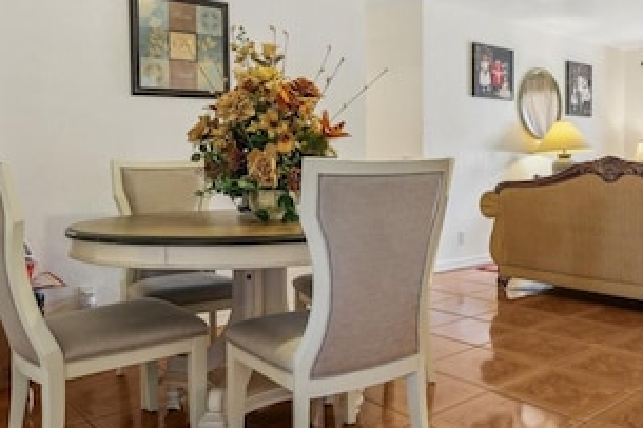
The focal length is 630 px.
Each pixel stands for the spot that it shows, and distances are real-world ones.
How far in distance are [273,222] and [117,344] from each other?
62cm

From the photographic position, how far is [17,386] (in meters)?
2.22

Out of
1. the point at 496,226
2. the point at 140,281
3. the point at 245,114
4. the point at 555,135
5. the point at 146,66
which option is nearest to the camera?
the point at 245,114

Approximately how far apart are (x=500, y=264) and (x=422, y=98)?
61.6 inches

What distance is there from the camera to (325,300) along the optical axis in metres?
1.68

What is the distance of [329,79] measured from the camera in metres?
4.05

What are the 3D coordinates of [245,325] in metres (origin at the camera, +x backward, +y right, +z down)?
(-2.04, -0.22, 0.34)

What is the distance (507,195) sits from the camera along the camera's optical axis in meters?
4.33

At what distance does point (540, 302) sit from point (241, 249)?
2771 mm

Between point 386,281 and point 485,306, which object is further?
point 485,306

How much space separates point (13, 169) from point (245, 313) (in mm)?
1387

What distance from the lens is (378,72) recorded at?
5540 mm

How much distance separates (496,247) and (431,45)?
1862 mm

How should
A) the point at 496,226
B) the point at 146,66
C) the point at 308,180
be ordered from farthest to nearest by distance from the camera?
the point at 496,226 > the point at 146,66 > the point at 308,180

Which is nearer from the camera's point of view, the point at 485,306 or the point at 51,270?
the point at 51,270

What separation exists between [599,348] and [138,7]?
2.95 m

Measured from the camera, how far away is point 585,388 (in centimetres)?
255

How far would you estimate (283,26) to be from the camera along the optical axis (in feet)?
12.9

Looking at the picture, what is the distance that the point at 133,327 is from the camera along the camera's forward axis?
6.82ft

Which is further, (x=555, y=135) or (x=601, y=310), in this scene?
(x=555, y=135)

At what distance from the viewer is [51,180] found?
3192mm

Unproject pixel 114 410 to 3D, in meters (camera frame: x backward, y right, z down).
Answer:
(-2.64, -0.78, 0.75)

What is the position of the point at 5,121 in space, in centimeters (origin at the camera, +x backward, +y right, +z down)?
(-306, -142, -44)
